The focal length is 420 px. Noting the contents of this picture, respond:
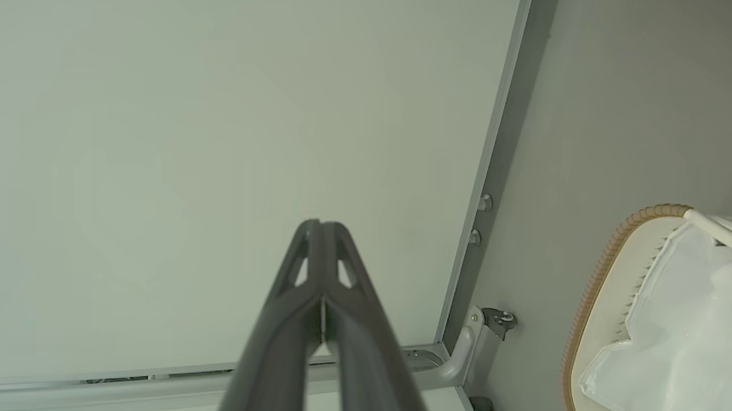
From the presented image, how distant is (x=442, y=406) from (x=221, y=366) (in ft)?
1.595

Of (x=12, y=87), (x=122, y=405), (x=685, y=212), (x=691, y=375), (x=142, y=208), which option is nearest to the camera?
(x=685, y=212)

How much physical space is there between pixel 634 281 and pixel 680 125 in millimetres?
205

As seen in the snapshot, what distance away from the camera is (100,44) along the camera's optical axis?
1.817 ft

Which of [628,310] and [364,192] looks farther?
[364,192]

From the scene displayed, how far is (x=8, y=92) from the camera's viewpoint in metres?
0.542

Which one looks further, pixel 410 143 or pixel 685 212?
pixel 410 143

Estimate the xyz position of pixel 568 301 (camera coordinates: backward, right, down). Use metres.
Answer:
(-0.727, 0.325, 0.157)

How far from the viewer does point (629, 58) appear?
0.593 meters

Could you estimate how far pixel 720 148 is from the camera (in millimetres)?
488

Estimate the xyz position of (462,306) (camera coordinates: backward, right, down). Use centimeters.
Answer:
(-104.7, 22.8, 24.5)

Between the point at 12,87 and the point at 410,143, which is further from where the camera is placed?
the point at 410,143

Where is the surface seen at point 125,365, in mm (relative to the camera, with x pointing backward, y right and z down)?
(-869, -534, 360)

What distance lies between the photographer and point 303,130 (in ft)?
2.311

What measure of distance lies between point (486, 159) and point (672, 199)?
31.8 cm

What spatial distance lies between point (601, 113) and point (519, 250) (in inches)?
11.96

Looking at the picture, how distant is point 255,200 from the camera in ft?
2.451

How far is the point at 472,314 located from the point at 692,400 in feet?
1.429

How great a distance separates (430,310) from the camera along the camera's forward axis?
1004 mm

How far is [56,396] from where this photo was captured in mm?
747

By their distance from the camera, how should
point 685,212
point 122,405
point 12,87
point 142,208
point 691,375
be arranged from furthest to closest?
point 122,405 > point 142,208 > point 12,87 > point 691,375 > point 685,212

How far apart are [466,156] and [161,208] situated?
562 millimetres

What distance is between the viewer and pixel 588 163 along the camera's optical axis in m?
0.672
